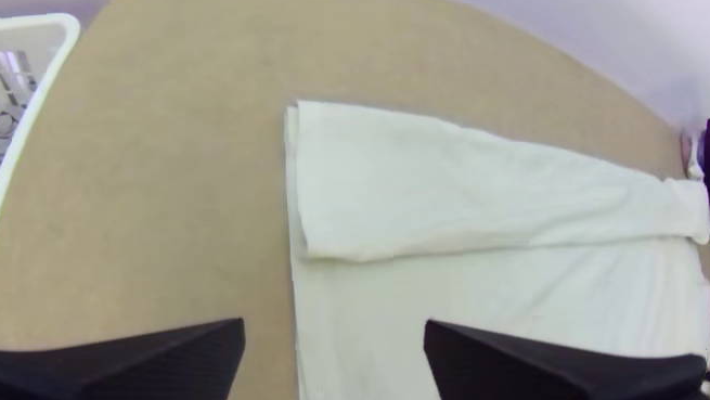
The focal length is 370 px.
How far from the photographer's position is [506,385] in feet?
0.206

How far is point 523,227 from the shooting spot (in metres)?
0.304

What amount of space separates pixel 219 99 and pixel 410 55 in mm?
191

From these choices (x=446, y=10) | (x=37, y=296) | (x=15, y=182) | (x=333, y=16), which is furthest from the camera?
(x=446, y=10)

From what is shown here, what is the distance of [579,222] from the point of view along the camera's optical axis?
33.3 centimetres

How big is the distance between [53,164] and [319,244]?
213 mm

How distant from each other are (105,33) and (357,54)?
244 mm

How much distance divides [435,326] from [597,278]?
31.2 cm

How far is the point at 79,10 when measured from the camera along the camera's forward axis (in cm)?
45.0

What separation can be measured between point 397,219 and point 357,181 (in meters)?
0.040

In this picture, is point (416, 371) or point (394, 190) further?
point (394, 190)

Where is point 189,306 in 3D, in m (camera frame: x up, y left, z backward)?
(-0.064, 0.102, -0.208)

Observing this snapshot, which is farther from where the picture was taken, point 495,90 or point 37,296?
point 495,90

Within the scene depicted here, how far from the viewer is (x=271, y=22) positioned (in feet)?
1.059

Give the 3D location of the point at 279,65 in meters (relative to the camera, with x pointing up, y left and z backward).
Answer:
(0.116, 0.063, -0.302)

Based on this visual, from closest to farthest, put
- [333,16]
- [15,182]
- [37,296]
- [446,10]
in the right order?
[37,296] < [15,182] < [333,16] < [446,10]

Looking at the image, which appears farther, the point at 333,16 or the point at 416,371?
the point at 333,16

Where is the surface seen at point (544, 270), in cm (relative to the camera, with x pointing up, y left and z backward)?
(-5.8, -16.7, -29.3)

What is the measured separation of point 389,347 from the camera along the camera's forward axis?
233 mm

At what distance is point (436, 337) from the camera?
0.316 feet

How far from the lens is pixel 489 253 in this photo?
28.3cm

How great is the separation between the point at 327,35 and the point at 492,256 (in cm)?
24.8

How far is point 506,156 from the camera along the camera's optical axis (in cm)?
33.6
